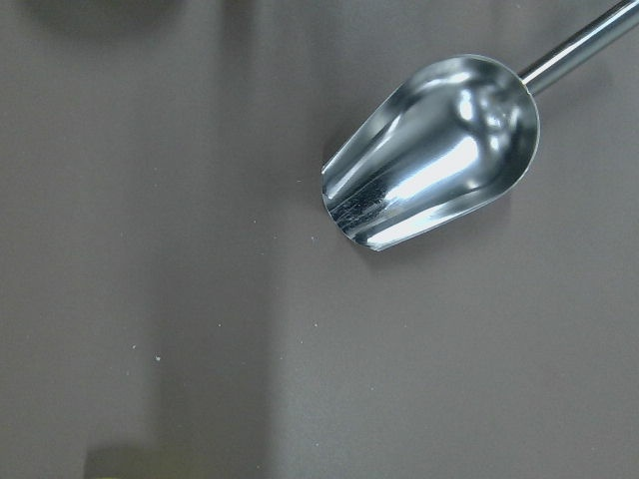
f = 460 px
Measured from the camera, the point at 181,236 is 34 centimeters away.
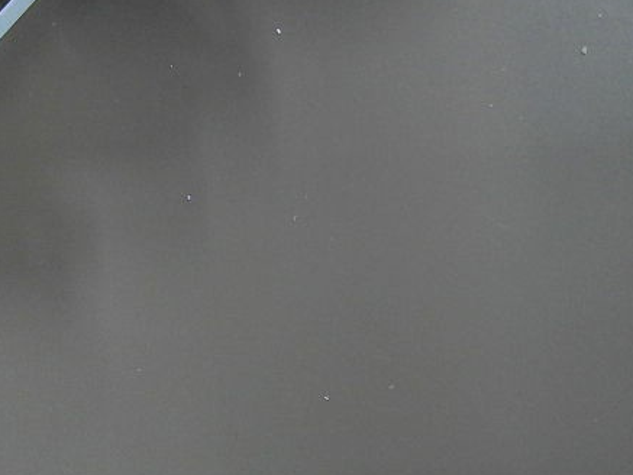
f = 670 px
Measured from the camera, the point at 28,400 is 36 centimeters away.
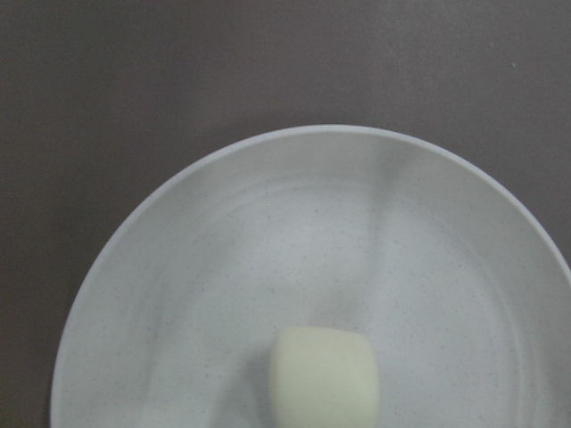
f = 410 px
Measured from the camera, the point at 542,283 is 17 centimeters away.
